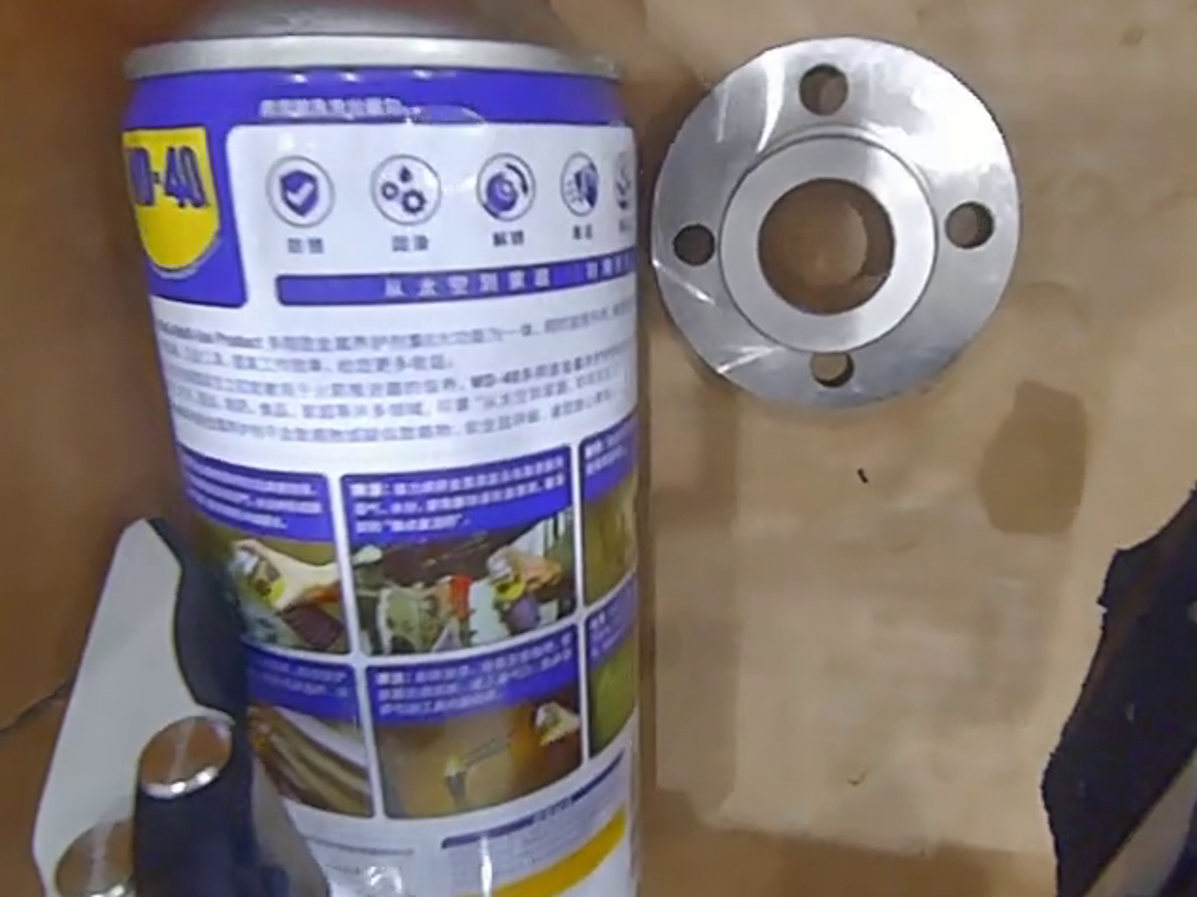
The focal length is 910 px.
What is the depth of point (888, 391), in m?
0.14
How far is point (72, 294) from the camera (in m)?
0.11
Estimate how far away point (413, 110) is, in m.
0.09
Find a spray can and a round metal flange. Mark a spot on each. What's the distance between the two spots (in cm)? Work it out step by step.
Spray can: at (379, 163), depth ~ 9.3 cm
Round metal flange: at (864, 121), depth ~ 13.1 cm
Gap in the image plane ~ 6.1 cm
Depth gap = 13.1 - 9.3 = 3.8 cm
Straight-line distance = sqrt(gap in the image plane**2 + depth gap**2) = sqrt(6.1**2 + 3.8**2) = 7.2 cm
